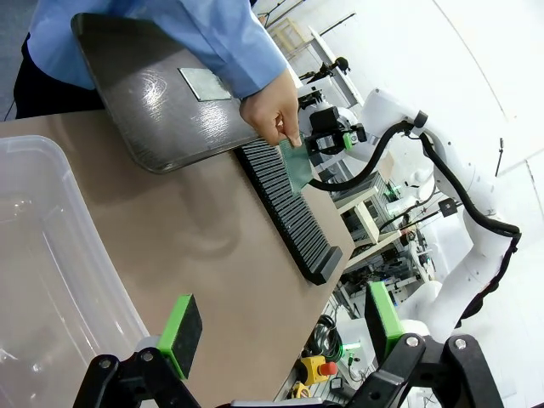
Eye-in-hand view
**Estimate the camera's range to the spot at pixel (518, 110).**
The spot at pixel (518, 110) appears at a camera distance of 2556 millimetres.

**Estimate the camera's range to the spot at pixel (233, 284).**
The spot at pixel (233, 284) appears at a camera distance of 543 millimetres.

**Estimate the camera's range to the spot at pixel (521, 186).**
The spot at pixel (521, 186) appears at a camera distance of 2760 millimetres.

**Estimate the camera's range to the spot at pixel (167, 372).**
The spot at pixel (167, 372) appears at a camera distance of 86 millimetres.

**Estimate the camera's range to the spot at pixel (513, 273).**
The spot at pixel (513, 273) appears at a camera distance of 2773 millimetres.

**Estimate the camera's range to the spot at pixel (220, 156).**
The spot at pixel (220, 156) appears at a camera distance of 692 millimetres.

